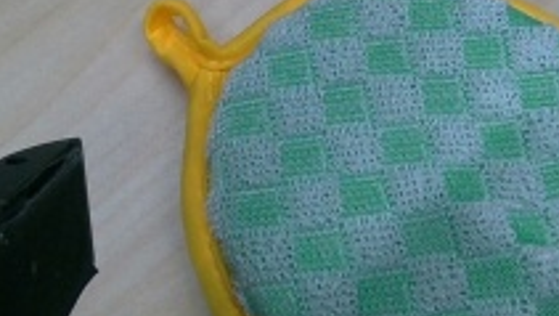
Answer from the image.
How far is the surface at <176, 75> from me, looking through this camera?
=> Looks like 17.1 cm.
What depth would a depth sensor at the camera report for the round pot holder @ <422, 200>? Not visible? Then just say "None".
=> 13.0 cm.
